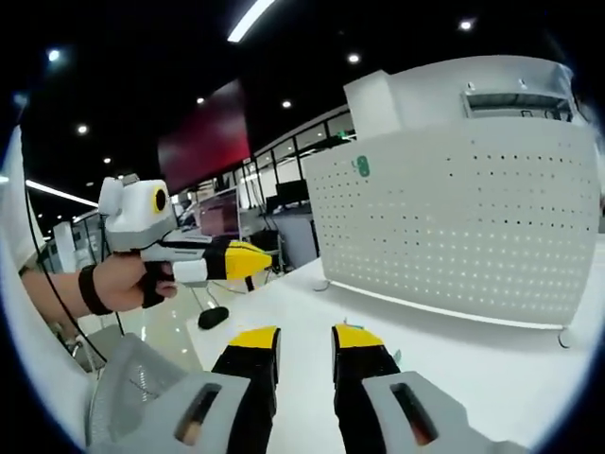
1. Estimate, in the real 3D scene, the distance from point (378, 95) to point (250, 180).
Approximately 4.34 metres.
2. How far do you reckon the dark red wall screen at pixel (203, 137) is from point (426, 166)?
Approximately 0.76 metres.
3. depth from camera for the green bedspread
This photo doesn't show any green bedspread.
